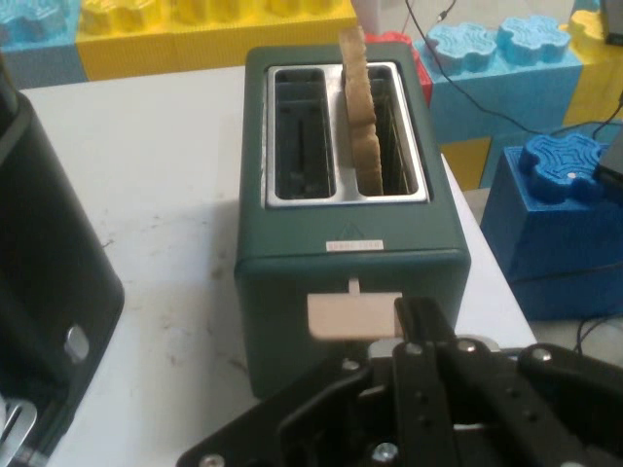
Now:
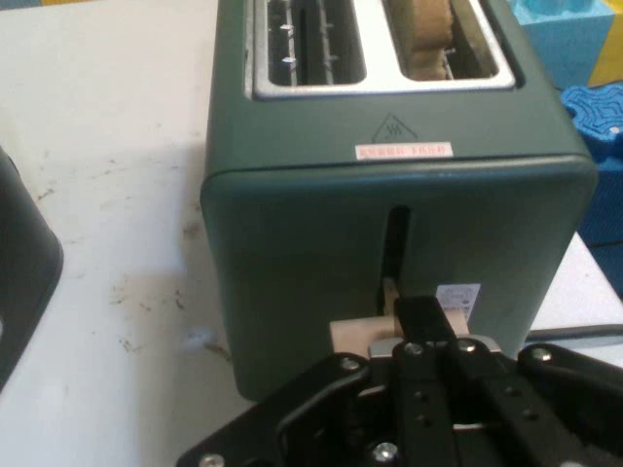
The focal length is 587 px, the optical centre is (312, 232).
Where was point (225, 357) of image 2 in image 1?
[243, 369]
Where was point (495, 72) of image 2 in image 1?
[416, 189]
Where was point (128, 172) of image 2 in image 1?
[169, 227]
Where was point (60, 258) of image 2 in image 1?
[122, 294]
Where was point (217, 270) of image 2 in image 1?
[242, 313]
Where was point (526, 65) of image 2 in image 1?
[436, 185]
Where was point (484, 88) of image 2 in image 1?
[408, 201]
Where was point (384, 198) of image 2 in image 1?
[343, 273]
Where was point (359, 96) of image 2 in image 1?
[331, 206]
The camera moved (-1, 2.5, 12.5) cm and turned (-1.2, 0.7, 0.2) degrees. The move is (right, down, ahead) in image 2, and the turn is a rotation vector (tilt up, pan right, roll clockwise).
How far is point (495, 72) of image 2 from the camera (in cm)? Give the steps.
In image 1: (416, 189)
Lens distortion: small
Corrected for the turn = (416, 189) rotated by (1.2, -0.7, -0.2) degrees = (409, 176)
Shift in y = 176 - 72 = 104 px
Pixels from centre = 176 - 232 = -56 px
Depth = (focal length × move down - pixels from centre × move ahead) / shift = (587 × 2.5 - (-56) × 12.5) / 104 = (1467.5 - (-700)) / 104 = 2167.5 / 104 = 20.8 cm
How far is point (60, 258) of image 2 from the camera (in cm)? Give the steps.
In image 1: (122, 294)
Lens distortion: small
Corrected for the turn = (122, 294) rotated by (1.2, -0.7, -0.2) degrees = (115, 282)
Shift in x = 115 - 60 = 55 px
Pixels from centre = 115 - 312 = -197 px
Depth = (focal length × move right - pixels from centre × move ahead) / shift = (587 × (-1) - (-197) × 12.5) / 55 = (-587 - (-2462.5)) / 55 = 1875.5 / 55 = 34.1 cm
